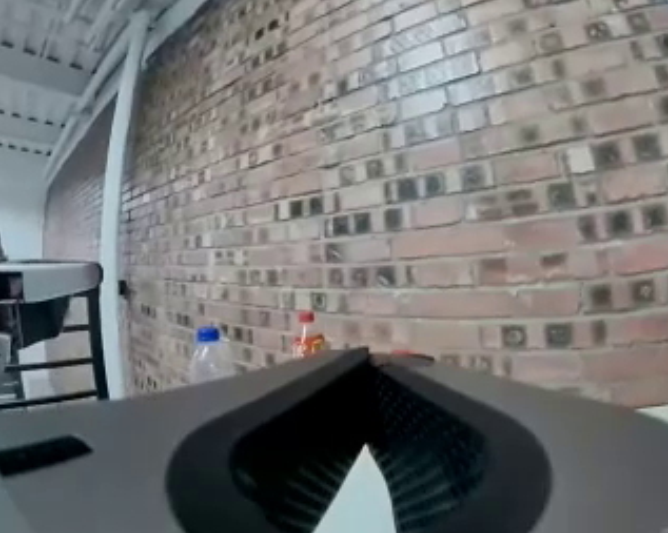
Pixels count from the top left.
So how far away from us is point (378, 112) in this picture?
26.8 inches
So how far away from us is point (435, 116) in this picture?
23.4 inches
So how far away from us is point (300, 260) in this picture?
33.7 inches
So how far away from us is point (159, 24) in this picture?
60.7 inches
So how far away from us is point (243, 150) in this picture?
39.0 inches
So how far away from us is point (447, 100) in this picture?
22.6 inches
